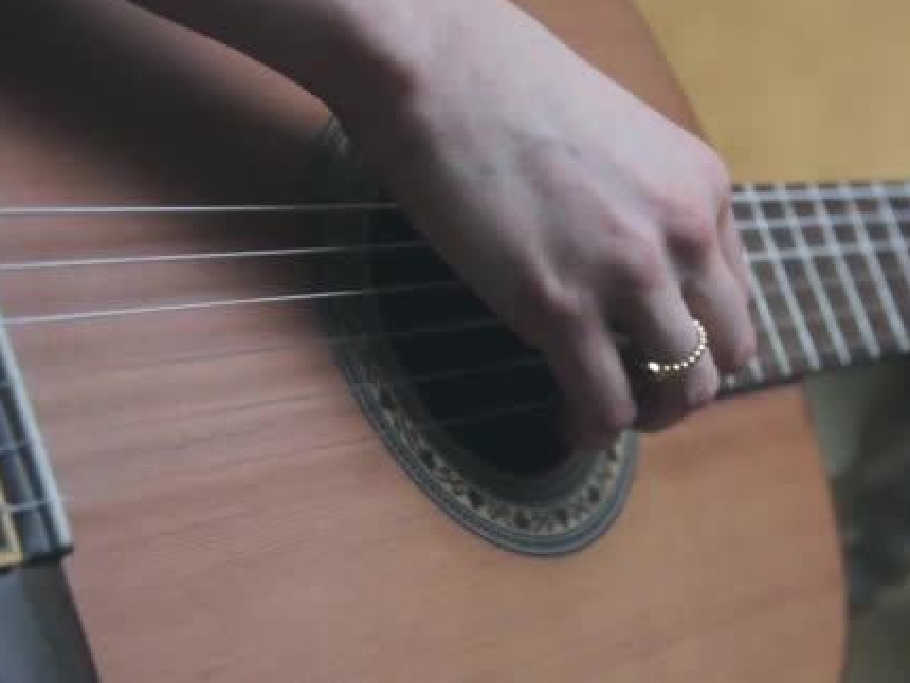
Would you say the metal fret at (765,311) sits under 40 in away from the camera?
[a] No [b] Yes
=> b
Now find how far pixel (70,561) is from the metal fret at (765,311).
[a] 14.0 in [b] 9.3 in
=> b
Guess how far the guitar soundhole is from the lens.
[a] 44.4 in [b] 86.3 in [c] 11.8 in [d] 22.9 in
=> d
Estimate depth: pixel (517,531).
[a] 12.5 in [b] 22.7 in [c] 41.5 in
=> b
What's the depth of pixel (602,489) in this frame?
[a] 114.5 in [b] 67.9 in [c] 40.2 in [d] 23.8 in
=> d
